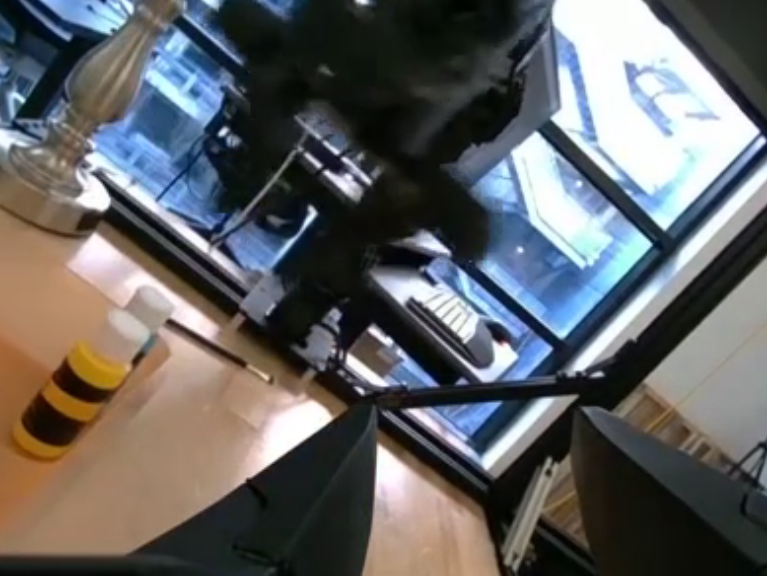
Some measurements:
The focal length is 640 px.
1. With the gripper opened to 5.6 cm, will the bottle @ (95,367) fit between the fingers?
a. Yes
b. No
a.
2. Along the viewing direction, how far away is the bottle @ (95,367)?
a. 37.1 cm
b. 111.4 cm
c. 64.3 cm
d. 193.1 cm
a.
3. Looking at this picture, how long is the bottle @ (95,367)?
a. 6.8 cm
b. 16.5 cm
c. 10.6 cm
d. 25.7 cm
c.
